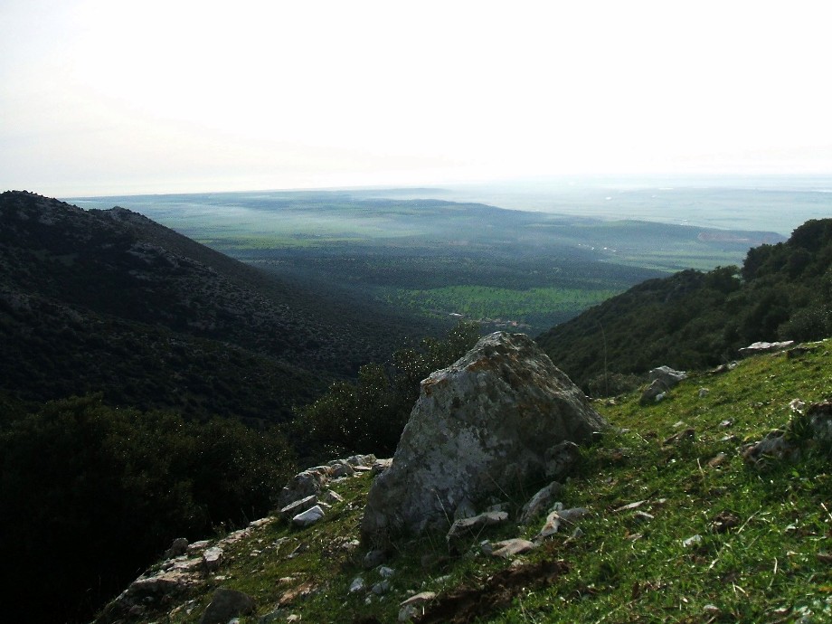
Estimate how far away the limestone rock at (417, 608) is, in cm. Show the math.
Endpoints: (397, 615), (437, 595)
Actual span ≈ 39.9 cm
Span in the image = √((437 - 397)² + (615 - 595)²) = 45 px
Focal length ≈ 560 px
Distance from the camera = focal length · actual span / span in the image = 560 · 39.9 / 45 = 496.5 cm
